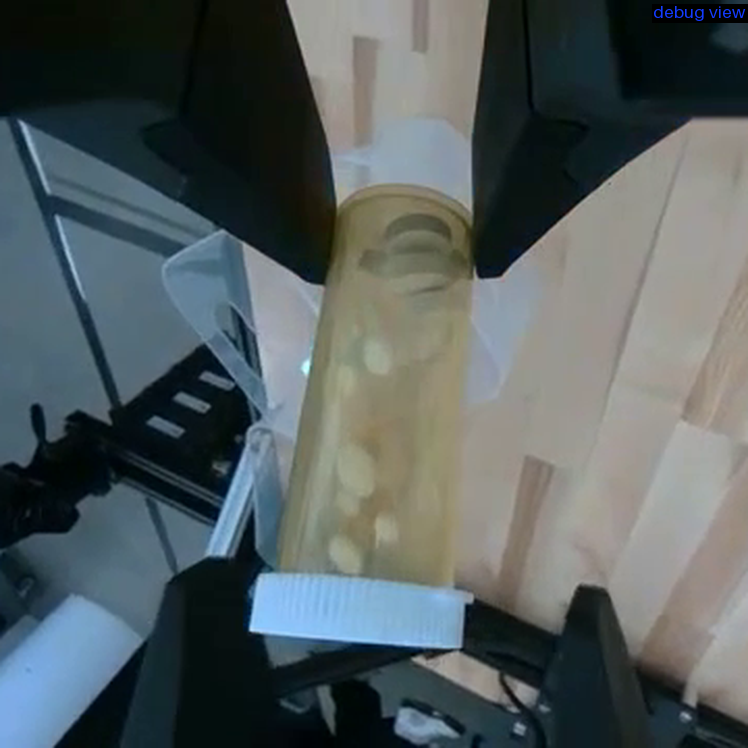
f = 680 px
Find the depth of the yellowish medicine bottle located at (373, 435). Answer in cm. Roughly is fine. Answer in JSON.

{"answer_cm": 9}

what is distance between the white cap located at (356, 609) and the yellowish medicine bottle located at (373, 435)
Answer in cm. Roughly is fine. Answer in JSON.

{"answer_cm": 2}

